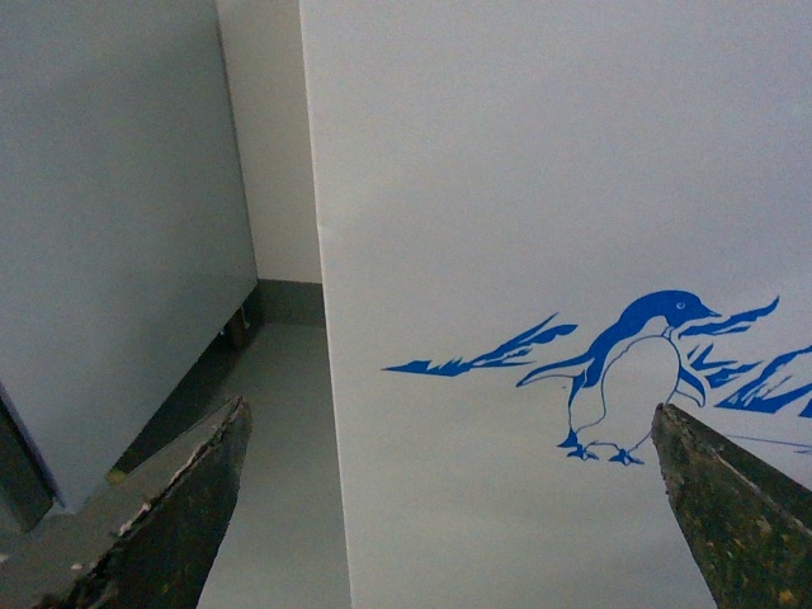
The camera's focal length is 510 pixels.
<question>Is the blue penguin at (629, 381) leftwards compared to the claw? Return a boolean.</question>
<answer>false</answer>
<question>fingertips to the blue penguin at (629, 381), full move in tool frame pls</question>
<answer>123 mm to the right; 114 mm down; 158 mm forward</answer>
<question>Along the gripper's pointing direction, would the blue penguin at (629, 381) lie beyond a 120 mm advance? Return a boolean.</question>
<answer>true</answer>
